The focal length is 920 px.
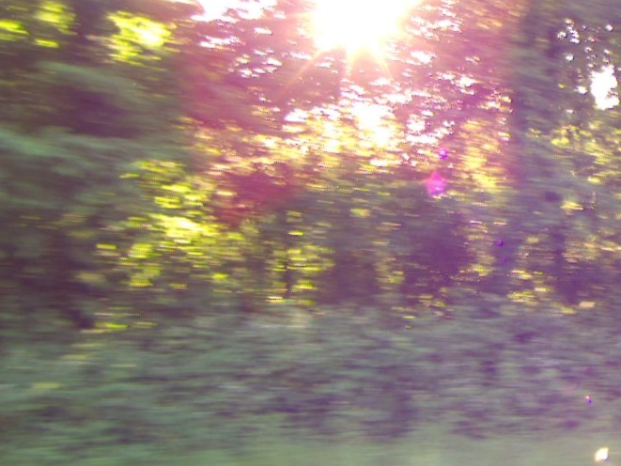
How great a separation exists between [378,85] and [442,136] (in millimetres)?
1657

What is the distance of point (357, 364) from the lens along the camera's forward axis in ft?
42.3

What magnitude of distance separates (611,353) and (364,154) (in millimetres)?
6006

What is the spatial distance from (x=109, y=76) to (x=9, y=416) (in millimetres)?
4308

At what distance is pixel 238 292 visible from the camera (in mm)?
16407

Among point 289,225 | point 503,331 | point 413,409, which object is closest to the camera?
point 413,409

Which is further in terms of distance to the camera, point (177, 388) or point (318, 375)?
point (318, 375)

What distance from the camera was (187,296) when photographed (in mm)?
15226

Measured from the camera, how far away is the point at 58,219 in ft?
51.4

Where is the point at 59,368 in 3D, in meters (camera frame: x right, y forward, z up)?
(-2.94, 12.19, -1.61)

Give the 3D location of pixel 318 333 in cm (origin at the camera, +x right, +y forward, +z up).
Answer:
(15, 1381, -141)

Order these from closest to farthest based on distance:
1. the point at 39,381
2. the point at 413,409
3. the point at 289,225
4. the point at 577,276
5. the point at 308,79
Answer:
the point at 39,381, the point at 413,409, the point at 289,225, the point at 308,79, the point at 577,276

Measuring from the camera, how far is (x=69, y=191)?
14.4 meters

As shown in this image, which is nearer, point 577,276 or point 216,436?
point 216,436

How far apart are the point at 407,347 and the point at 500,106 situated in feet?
16.0

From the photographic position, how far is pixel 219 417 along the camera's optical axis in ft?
40.1

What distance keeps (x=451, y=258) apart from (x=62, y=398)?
8050 mm

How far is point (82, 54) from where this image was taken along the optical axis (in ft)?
49.9

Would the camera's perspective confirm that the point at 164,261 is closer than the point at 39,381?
No

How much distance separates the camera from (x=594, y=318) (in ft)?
59.3

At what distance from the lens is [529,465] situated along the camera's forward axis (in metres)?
7.30

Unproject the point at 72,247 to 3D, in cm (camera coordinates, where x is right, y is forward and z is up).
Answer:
(-312, 1378, -23)

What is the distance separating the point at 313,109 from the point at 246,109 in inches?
158
